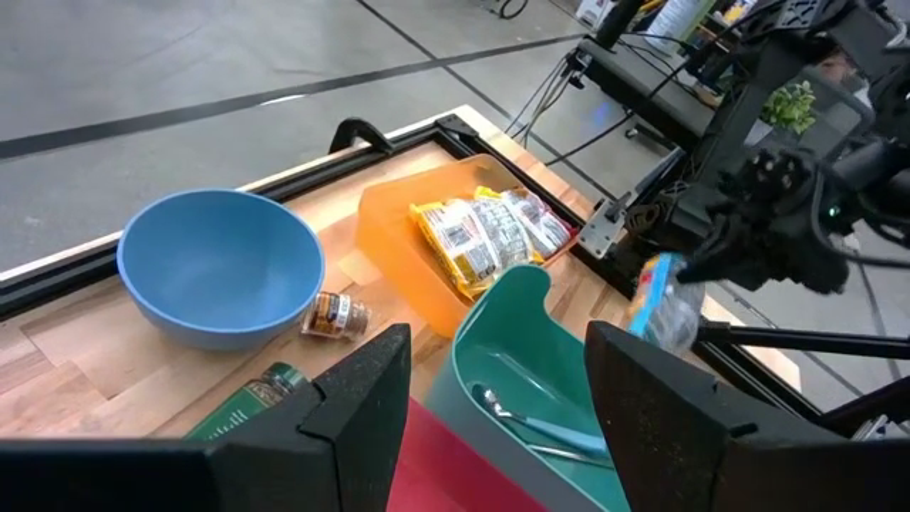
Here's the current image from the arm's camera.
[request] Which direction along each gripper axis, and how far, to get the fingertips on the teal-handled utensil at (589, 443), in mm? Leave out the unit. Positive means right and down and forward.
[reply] [+123, +282, +283]
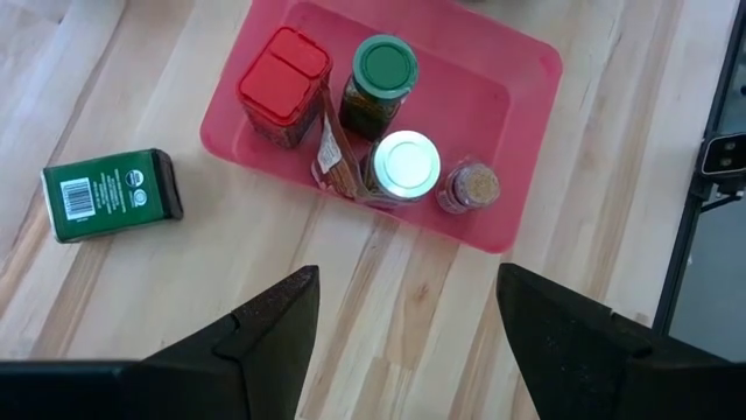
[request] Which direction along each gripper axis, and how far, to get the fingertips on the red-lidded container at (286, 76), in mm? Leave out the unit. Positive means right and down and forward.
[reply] [-73, -56, +182]
